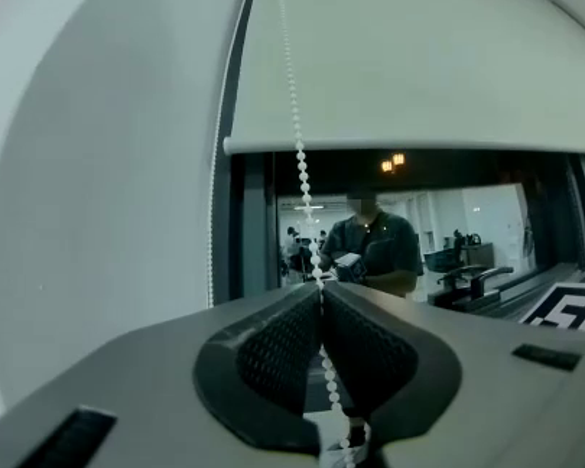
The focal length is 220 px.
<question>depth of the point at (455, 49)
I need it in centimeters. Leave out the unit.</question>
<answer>23.6</answer>
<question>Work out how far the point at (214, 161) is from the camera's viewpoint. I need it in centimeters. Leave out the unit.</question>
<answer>26.8</answer>
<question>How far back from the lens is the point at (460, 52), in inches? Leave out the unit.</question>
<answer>9.3</answer>
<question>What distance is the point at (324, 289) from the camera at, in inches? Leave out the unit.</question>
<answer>4.2</answer>
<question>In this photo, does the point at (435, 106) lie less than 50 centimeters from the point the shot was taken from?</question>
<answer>Yes</answer>
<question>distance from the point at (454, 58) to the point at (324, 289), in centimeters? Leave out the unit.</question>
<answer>43.7</answer>
